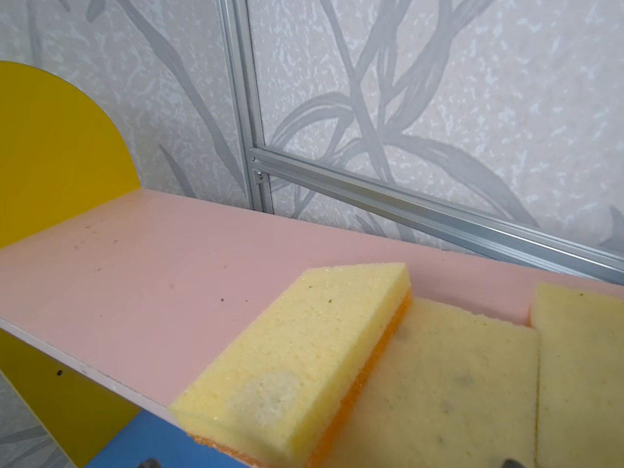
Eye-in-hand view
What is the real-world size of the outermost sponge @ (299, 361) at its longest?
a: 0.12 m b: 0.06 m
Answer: a
